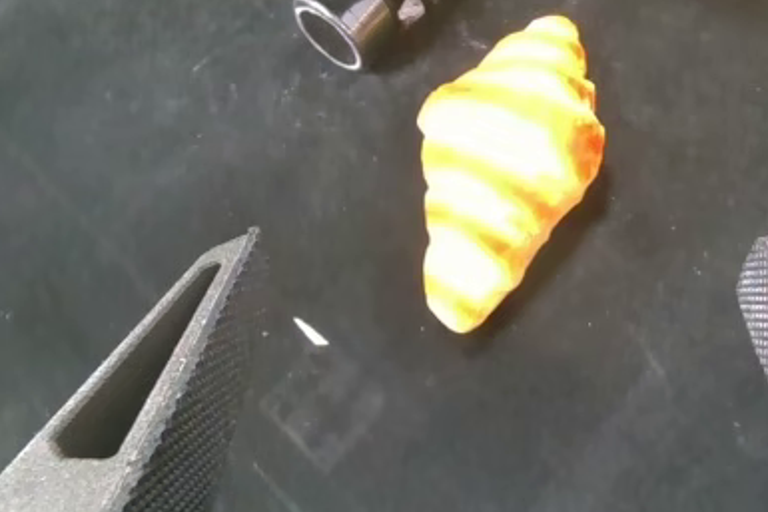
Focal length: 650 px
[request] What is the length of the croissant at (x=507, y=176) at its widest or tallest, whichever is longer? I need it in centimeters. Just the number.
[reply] 11.7
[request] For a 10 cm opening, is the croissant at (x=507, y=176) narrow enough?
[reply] yes
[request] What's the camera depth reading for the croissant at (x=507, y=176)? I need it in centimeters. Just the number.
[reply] 26.9
